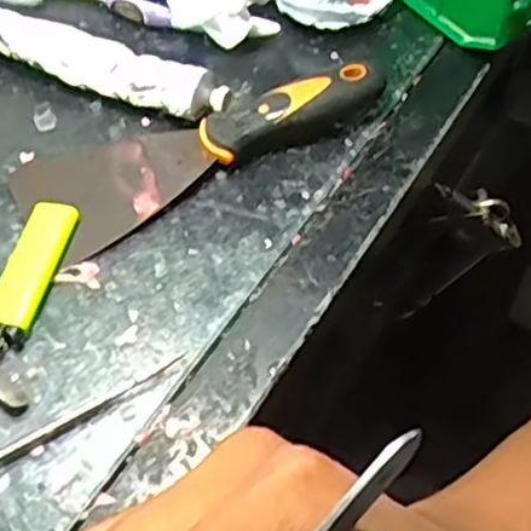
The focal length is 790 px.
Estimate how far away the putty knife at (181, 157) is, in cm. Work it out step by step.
Edges: (8, 183), (383, 78)
Physical size across the line of sight ≈ 21.5 cm
Size in pixels = √((383 - 8)² + (183 - 78)²) = 389 px
Distance = focal length × physical size / size in pixels = 790 × 21.5 / 389 = 43.7 cm
